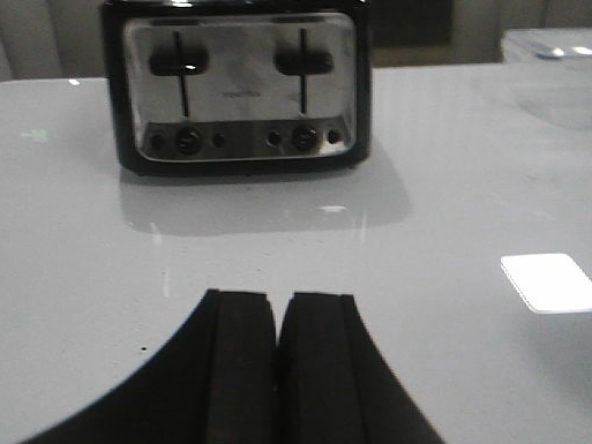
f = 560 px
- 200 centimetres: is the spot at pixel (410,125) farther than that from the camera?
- No.
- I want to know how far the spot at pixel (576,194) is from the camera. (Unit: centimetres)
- Around 57.0 centimetres.
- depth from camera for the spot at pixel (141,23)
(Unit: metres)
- Looks like 0.494 metres.
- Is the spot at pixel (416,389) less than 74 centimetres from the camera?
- Yes.
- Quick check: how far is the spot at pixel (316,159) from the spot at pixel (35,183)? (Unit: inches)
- Around 11.4 inches, point to point.
